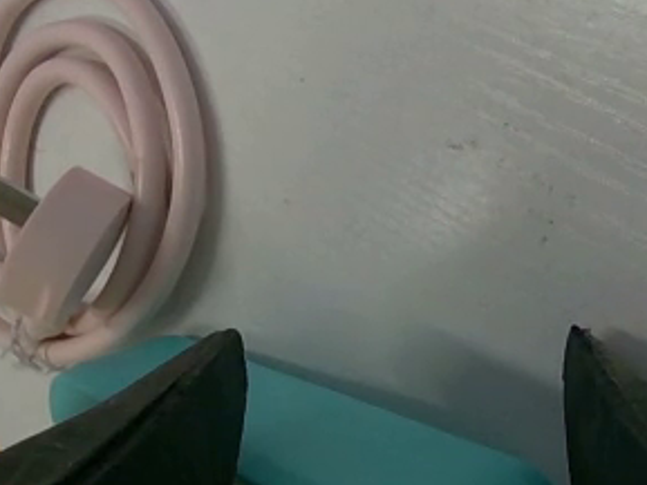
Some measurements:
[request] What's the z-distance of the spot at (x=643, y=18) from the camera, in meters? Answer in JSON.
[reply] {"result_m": 0.130}
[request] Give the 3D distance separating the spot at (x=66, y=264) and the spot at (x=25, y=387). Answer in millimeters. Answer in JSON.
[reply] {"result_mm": 106}
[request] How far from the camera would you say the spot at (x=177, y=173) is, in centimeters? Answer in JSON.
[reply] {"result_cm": 20.4}
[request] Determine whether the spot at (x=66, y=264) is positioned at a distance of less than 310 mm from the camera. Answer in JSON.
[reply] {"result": true}
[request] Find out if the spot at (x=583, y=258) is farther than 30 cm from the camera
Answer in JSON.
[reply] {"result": false}
